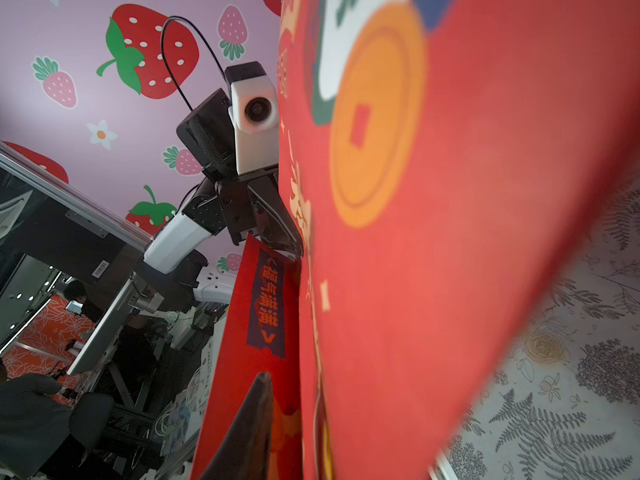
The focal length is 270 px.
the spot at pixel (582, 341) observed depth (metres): 0.346
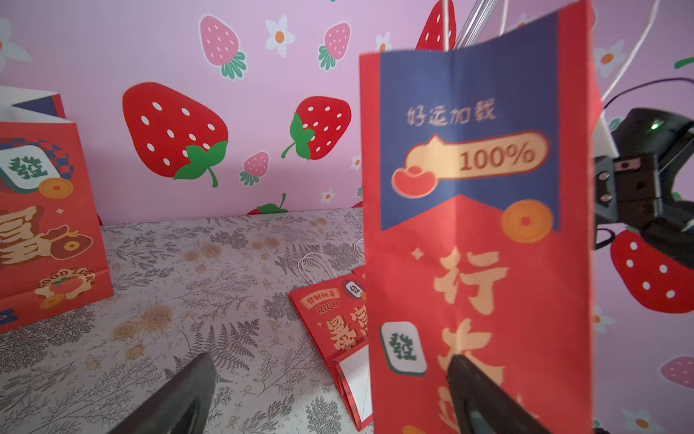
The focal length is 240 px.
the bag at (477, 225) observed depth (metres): 0.130
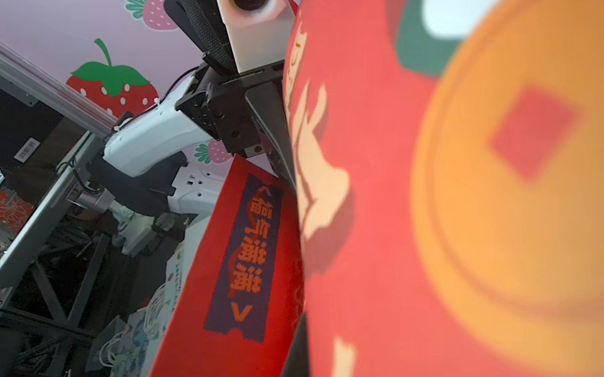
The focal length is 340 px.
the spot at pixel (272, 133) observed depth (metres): 0.209
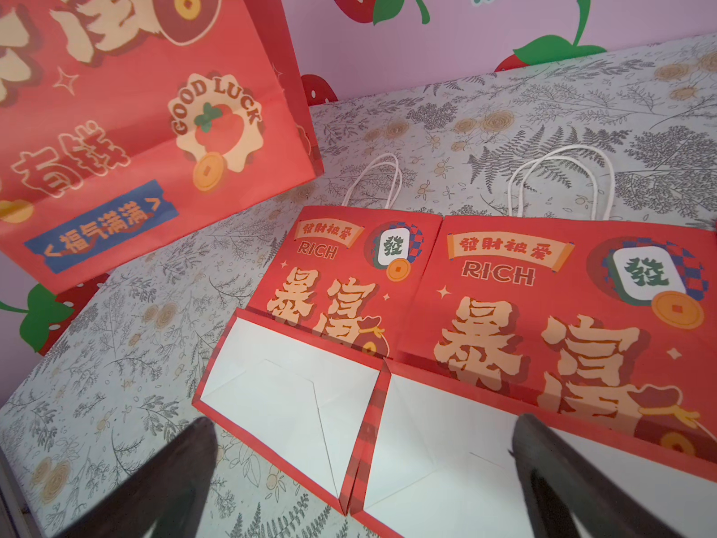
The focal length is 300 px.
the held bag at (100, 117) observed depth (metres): 0.175
